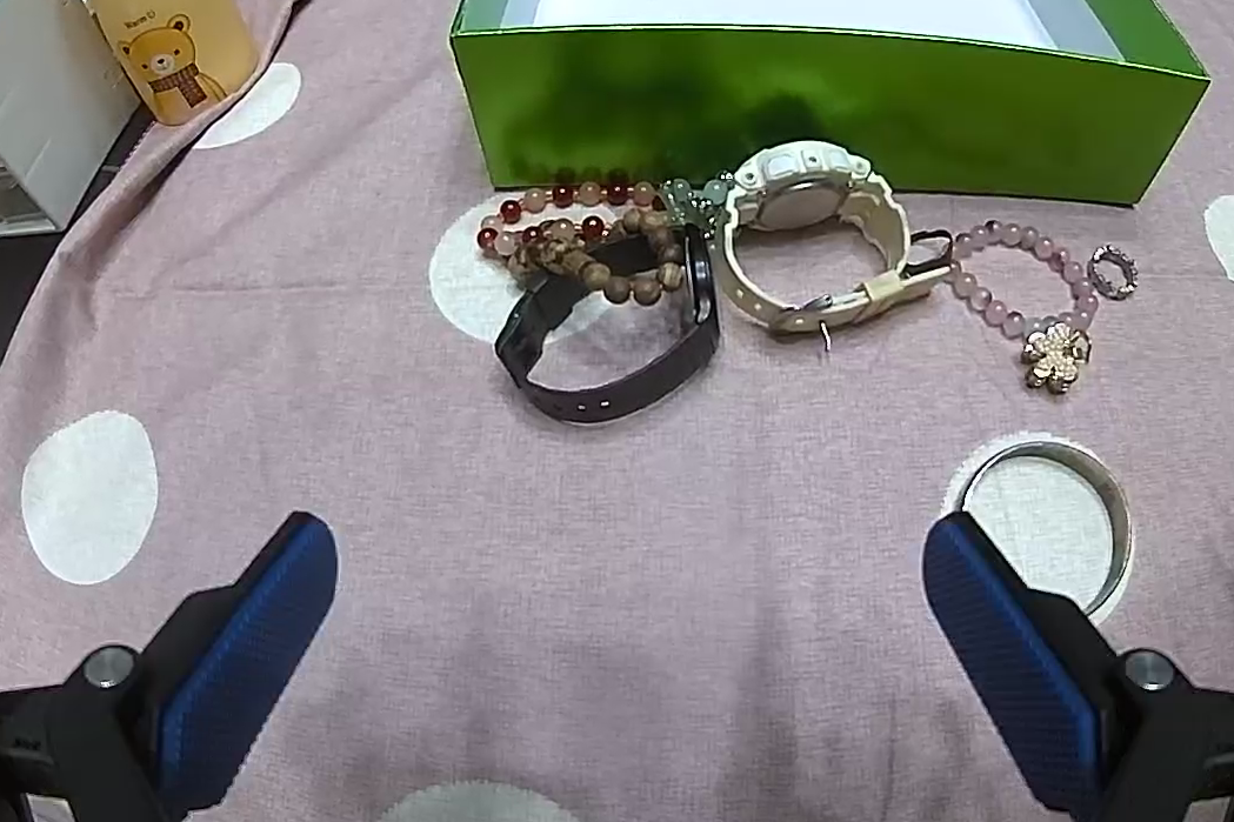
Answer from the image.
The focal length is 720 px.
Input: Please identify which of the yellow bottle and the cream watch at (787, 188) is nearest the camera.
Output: cream watch
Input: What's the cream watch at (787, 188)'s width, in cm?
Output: 6.5
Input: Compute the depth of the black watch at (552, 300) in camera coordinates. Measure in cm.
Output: 22.9
